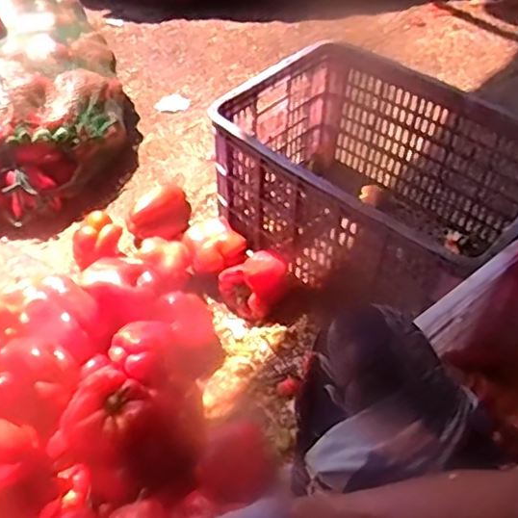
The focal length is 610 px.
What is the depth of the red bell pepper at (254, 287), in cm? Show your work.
Opposite edges: (275, 253), (231, 310)
Real size ≈ 13.0 cm
Apparent size = sqrt((275 - 231)^2 + (310 - 253)^2) = 72 px
Distance = focal length * real size / apparent size = 610 * 13.0 / 72 = 110.1 cm
